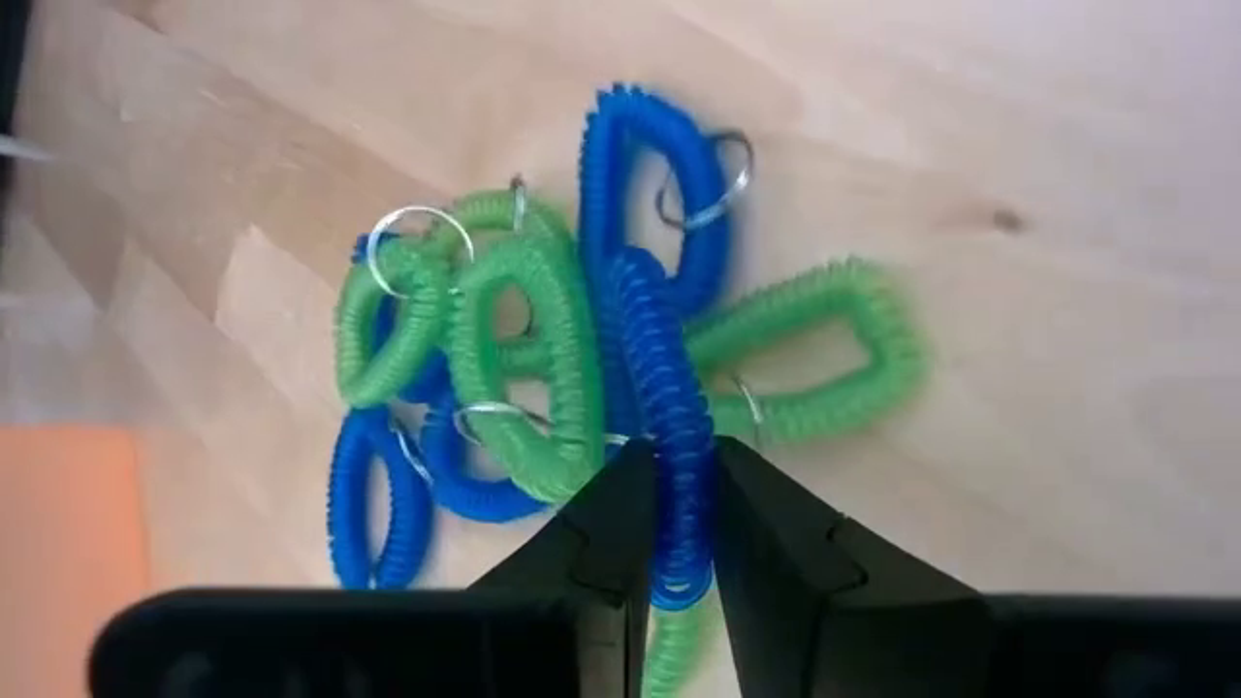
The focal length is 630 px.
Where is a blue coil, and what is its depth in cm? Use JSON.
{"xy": [679, 425], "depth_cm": 10.1}
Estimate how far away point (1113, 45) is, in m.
0.099
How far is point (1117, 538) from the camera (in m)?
0.097
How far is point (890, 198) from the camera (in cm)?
11.6
